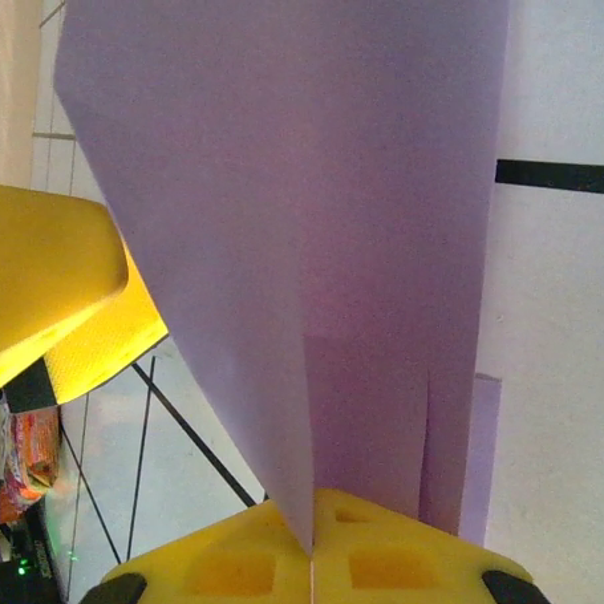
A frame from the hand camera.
How far ahead along the tool axis is the paper near 291,155 from the TCP?
2.0 inches
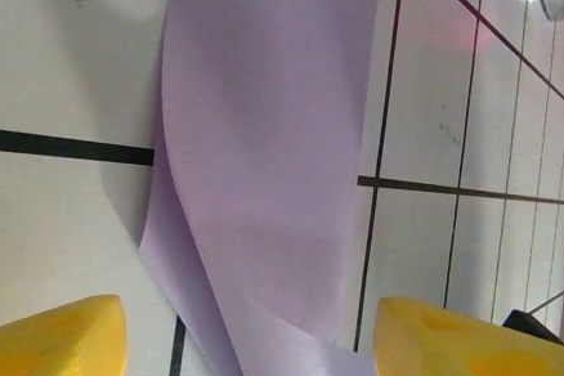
How far ahead along the tool axis is the lilac paper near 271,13 from the TCP?
3.3 inches
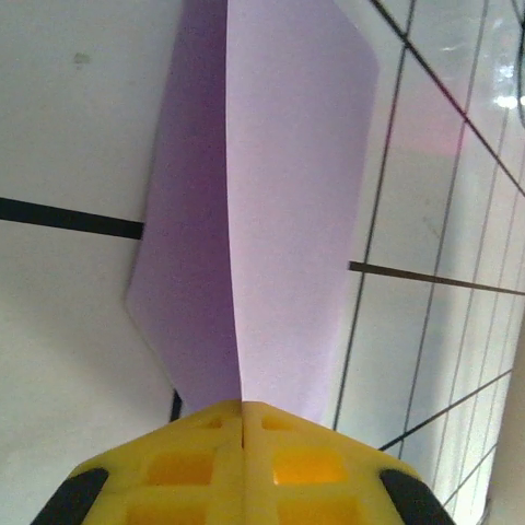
How far ahead along the tool axis is the lilac paper near 242,273 from the TCP?
1.9 inches
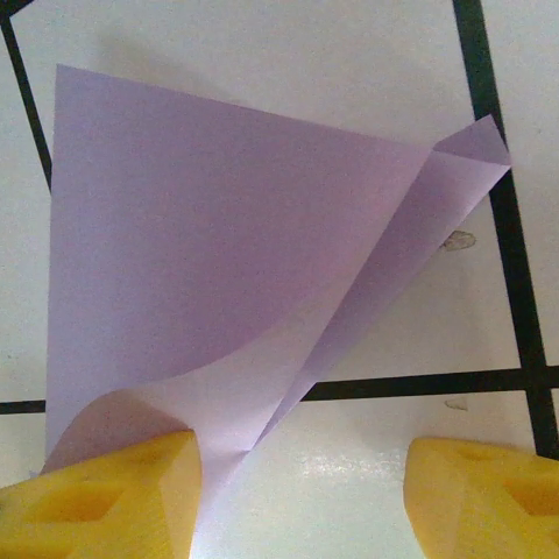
How far ahead along the tool axis is the paper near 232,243 from the TCP?
0.5 inches
